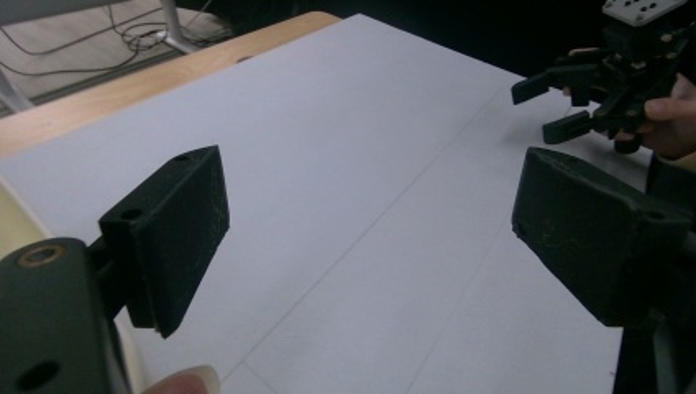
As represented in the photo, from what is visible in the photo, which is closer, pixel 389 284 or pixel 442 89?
pixel 389 284

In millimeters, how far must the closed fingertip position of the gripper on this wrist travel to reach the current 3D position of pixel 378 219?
212

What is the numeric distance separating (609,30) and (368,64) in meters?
0.291

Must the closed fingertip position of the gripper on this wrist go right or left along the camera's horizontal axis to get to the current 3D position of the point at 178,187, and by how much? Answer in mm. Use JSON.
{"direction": "left", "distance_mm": 41}

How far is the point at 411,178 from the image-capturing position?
1.182 ft

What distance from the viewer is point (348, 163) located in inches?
14.37

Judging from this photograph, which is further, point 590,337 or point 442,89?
point 442,89

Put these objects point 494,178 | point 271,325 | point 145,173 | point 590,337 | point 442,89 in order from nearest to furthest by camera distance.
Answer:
point 271,325
point 590,337
point 145,173
point 494,178
point 442,89

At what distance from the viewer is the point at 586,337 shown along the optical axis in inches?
10.19

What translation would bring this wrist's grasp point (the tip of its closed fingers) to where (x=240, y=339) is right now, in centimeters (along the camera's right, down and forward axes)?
(-7.4, 9.7, 12.3)

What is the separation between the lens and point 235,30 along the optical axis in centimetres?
206.0

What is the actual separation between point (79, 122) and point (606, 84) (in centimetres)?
57.5

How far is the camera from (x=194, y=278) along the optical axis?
3.19 inches

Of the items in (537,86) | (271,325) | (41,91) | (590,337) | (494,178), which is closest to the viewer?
(271,325)

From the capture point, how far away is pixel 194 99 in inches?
16.37

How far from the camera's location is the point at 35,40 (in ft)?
5.964

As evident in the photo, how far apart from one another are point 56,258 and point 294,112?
372 mm

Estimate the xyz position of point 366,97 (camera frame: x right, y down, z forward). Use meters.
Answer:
(0.025, -0.128, 0.458)

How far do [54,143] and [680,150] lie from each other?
0.625m

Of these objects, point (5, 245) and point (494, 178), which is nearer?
point (5, 245)

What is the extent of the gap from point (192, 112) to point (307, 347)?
295mm

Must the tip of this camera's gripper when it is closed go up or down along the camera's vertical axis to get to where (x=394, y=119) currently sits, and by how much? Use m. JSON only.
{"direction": "up", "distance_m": 0.090}

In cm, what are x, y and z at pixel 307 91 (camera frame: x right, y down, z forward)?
(-5.1, -13.6, 45.5)

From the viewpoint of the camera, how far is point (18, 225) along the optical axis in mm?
261

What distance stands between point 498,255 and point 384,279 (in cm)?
10.6

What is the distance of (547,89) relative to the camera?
40.4 cm

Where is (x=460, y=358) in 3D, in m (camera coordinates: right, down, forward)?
(0.076, 0.109, 0.239)
